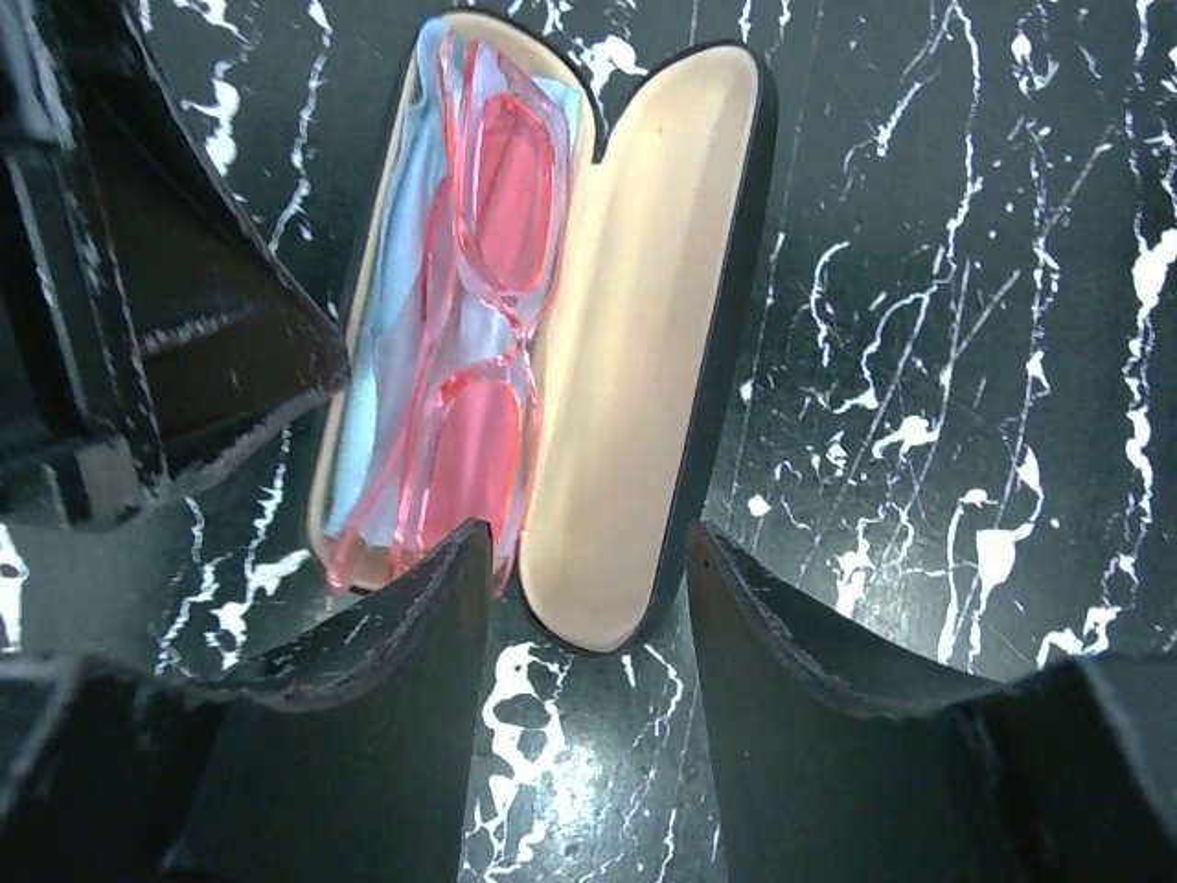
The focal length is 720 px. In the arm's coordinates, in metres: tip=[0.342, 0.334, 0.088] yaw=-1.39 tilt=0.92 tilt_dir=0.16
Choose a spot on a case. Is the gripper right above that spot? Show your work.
Case: pixel (644, 326)
Where the gripper would land: (585, 529)
Offset right in the image ≈ 0.016 m
Offset up in the image ≈ 0.055 m
Image right, in the arm's axes = (cos(yaw), sin(yaw)) = (cos(-1.39), sin(-1.39)) = (0.180, -0.984)
Image up, in the arm's axes = (-sin(yaw), cos(yaw)) = (0.984, 0.180)
Move = offset right × image right + offset up × image up = 0.016 × (0.180, -0.984) + 0.055 × (0.984, 0.180) = (0.057, -0.006) m
Target = tip + move = (0.342, 0.334) + (0.057, -0.006) = (0.399, 0.328) m
Distance to move = √(0.057² + (-0.006)²) = 0.057 m
Lined up (within 0.02 m)? 0.057 ≥ 0.02, so no
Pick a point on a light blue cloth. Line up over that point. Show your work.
Light blue cloth: pixel (390, 332)
Where the gripper would land: (585, 529)
Offset right in the image ≈ -0.050 m
Offset up in the image ≈ 0.053 m
Image right, in the arm's axes = (cos(yaw), sin(yaw)) = (cos(-1.39), sin(-1.39)) = (0.180, -0.984)
Image up, in the arm's axes = (-sin(yaw), cos(yaw)) = (0.984, 0.180)
Move = offset right × image right + offset up × image up = -0.050 × (0.180, -0.984) + 0.053 × (0.984, 0.180) = (0.043, 0.059) m
Target = tip + move = (0.342, 0.334) + (0.043, 0.059) = (0.385, 0.393) m
Distance to move = √(0.043² + 0.059²) = 0.073 m
Lined up already (within 0.02 m)? 0.073 ≥ 0.02, so no
